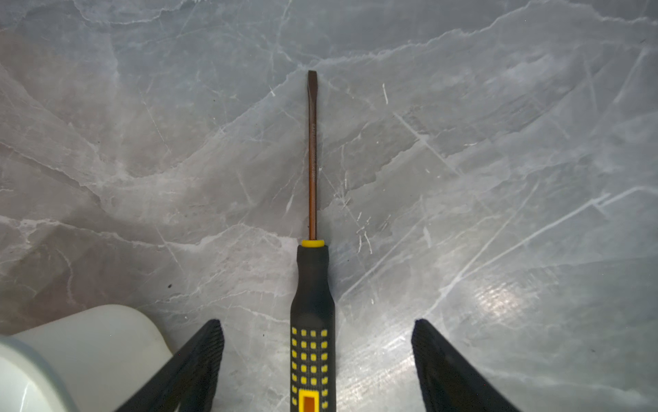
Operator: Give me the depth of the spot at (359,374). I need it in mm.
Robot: 142 mm
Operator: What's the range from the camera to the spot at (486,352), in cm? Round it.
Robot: 13 cm
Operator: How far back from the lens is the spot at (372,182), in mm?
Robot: 140 mm
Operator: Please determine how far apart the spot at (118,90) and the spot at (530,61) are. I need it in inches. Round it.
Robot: 10 in
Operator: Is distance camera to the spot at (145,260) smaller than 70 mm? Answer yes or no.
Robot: no
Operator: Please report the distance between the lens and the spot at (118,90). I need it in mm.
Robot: 167 mm
